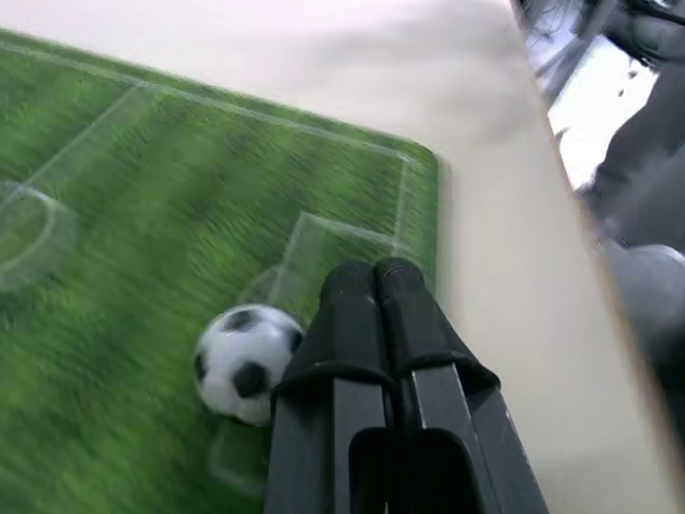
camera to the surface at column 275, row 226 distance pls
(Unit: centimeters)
13.7 cm
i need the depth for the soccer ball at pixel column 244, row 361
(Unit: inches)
3.6 in
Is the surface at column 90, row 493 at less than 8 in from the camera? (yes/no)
Yes
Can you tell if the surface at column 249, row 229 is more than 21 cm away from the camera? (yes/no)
No
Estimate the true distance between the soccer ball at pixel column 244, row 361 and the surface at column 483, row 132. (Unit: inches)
6.0 in
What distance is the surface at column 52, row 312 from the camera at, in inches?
4.3 in
